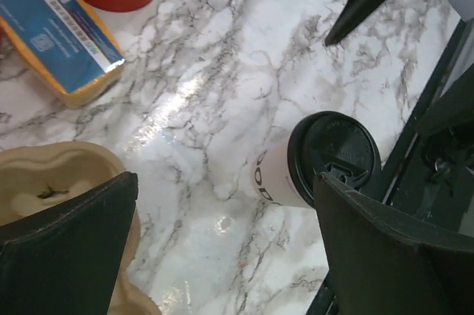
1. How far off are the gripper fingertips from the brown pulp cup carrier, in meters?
Measured from the fingertips, the brown pulp cup carrier is 0.168 metres away.
